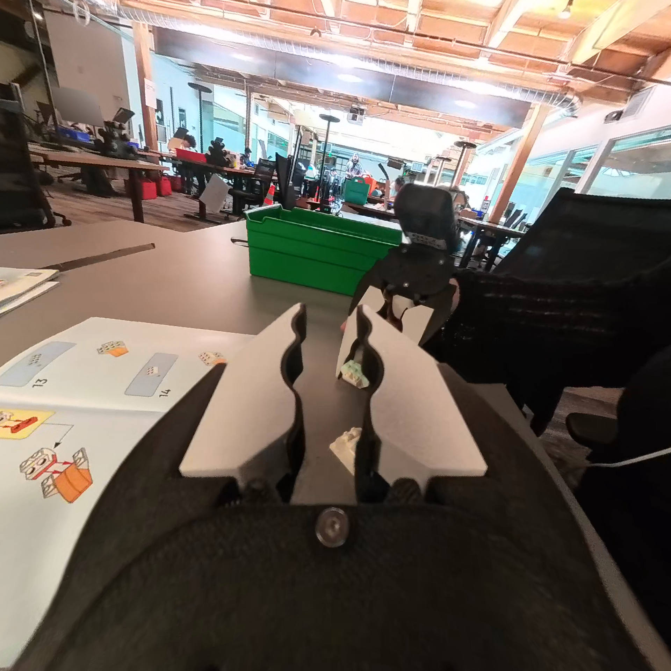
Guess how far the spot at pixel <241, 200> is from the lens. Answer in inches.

174.5 in

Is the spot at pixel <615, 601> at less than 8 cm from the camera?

no

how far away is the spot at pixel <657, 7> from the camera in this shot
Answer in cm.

285.6 cm

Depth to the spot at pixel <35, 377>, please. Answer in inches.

8.0 in

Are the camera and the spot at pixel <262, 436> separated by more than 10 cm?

no

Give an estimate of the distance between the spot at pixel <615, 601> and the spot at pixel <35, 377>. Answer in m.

0.394 m

